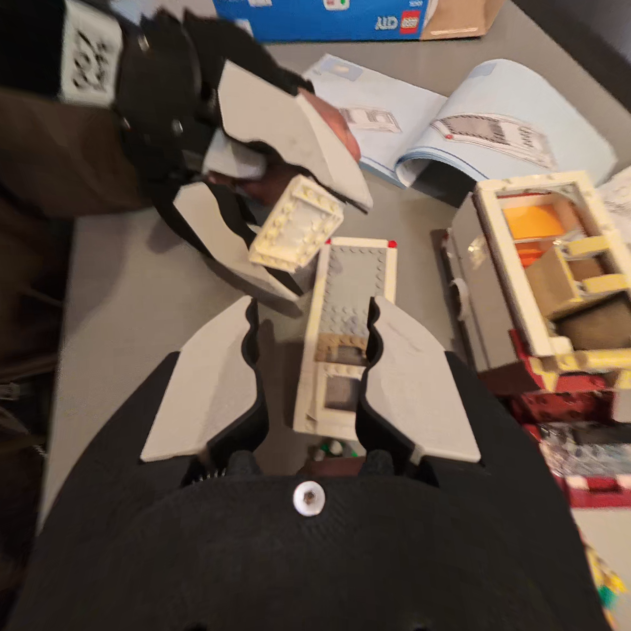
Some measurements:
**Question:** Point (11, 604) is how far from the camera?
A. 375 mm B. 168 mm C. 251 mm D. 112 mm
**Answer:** B

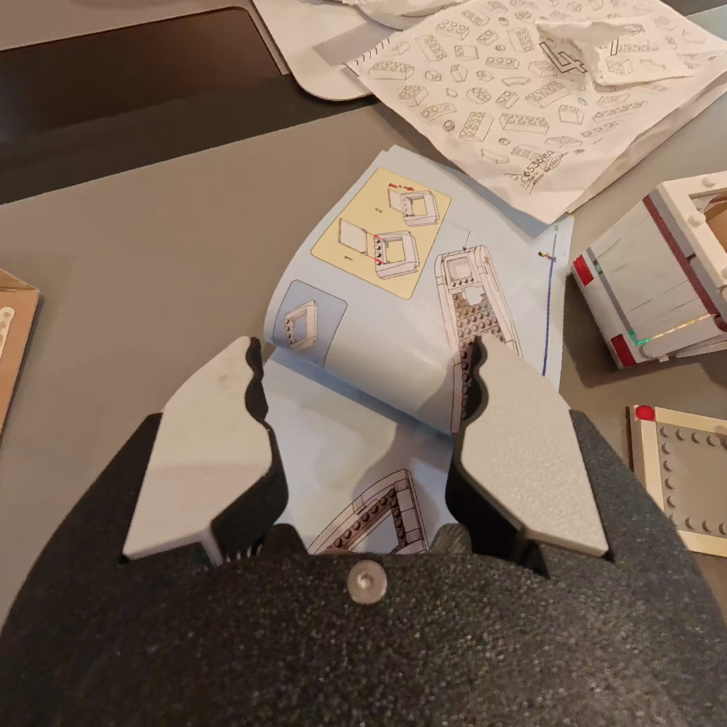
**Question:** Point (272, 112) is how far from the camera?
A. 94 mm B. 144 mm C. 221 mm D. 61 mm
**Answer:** C

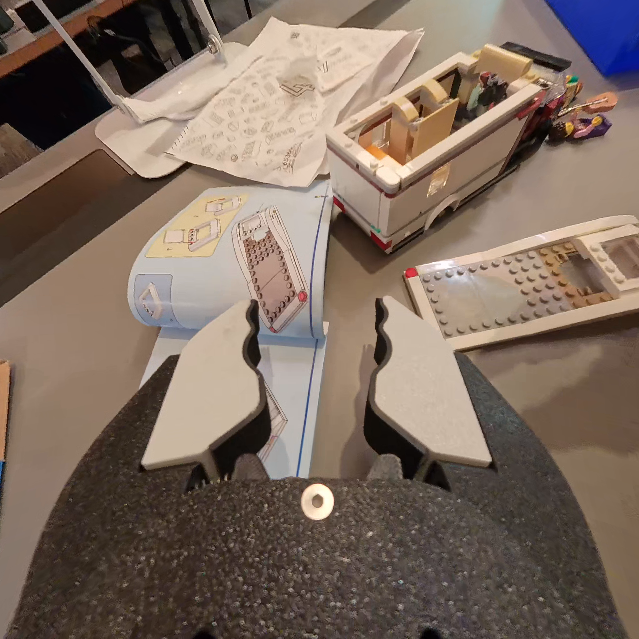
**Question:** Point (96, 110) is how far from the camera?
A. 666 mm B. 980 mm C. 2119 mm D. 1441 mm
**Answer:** D

